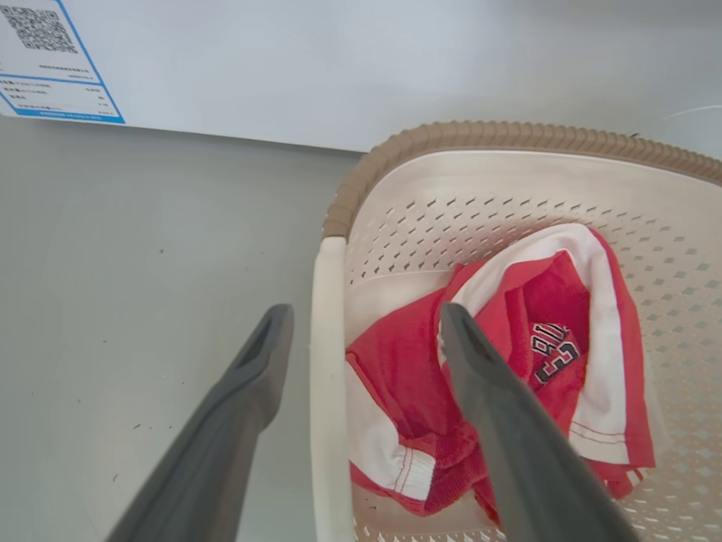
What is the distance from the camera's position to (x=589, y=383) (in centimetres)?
22.4

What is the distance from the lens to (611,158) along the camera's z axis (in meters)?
0.205

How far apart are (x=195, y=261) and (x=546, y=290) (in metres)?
0.255

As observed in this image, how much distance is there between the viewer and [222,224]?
28.1cm

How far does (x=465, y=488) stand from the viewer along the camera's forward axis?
8.36 inches

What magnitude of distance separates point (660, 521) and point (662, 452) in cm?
5.5

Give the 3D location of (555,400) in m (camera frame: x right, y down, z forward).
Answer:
(0.123, 0.081, 0.223)

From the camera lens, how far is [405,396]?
226 millimetres

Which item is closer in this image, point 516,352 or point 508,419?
point 508,419

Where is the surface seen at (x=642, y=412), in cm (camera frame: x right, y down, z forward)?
(18.2, 9.1, 22.2)

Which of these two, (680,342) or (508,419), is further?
(680,342)

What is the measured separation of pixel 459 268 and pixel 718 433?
221 millimetres

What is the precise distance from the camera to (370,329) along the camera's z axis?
0.249 m

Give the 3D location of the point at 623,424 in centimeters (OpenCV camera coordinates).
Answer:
(16.2, 9.5, 21.4)

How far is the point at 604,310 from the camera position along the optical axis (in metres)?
0.237

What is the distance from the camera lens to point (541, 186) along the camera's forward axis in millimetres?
222

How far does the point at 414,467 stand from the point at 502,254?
142 millimetres

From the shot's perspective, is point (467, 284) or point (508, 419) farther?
point (467, 284)

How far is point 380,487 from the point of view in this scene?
19.7 cm

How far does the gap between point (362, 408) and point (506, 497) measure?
144 millimetres

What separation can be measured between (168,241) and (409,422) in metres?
0.214
